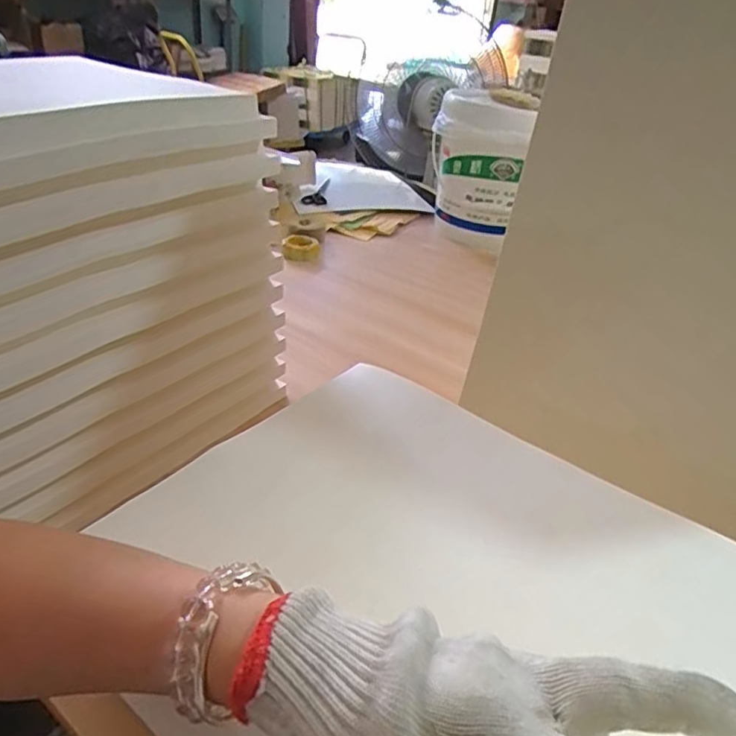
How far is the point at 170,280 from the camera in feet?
1.64

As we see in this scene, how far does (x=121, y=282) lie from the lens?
0.47 m

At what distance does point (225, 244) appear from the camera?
0.54m

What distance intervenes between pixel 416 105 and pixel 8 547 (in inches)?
56.09

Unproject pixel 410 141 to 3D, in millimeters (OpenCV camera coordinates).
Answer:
(113, -598, 1560)

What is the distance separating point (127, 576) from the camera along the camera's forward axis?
0.25 metres

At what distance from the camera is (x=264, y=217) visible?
1.864 ft

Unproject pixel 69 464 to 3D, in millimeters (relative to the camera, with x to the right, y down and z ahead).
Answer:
(-246, 79, 480)

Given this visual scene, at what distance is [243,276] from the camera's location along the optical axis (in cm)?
56.8

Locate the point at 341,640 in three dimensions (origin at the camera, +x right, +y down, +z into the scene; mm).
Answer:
(-10, 102, 217)

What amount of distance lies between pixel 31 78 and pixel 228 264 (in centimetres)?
31.5

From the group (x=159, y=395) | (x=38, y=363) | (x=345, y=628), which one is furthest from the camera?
(x=159, y=395)

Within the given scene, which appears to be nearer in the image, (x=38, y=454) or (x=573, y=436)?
(x=38, y=454)

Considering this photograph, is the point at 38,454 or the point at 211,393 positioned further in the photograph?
the point at 211,393

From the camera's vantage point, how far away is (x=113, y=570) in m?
0.25

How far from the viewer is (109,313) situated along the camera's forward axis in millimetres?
465

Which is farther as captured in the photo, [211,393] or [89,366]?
[211,393]

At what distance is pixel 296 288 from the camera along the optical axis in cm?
90.9

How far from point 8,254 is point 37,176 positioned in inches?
2.17

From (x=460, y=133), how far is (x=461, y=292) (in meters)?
0.29

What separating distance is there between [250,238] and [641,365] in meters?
0.39

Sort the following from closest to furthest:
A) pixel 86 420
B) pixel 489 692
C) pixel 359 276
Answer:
pixel 489 692 < pixel 86 420 < pixel 359 276

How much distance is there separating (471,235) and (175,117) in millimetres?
787
